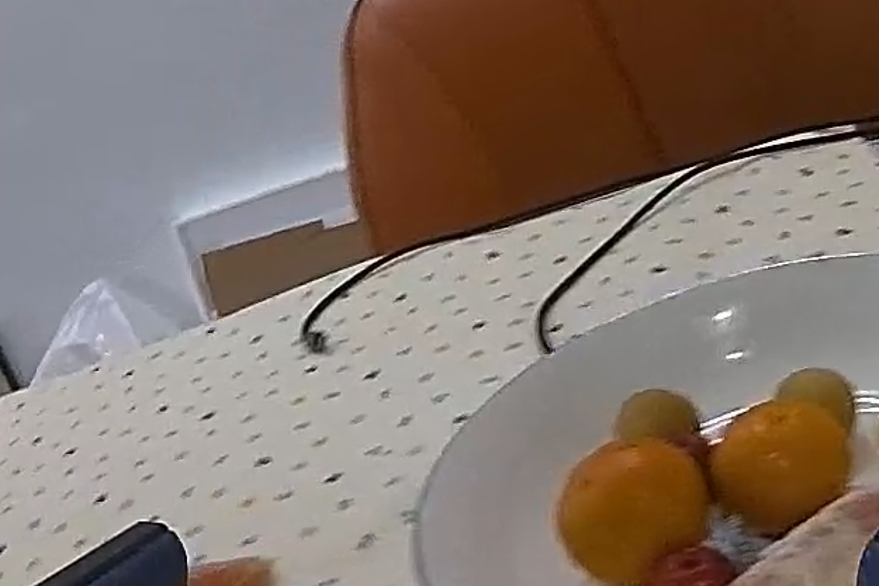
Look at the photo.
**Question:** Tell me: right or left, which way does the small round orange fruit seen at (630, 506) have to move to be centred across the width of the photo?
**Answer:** left

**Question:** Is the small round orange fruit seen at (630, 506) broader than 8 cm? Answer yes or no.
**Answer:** no

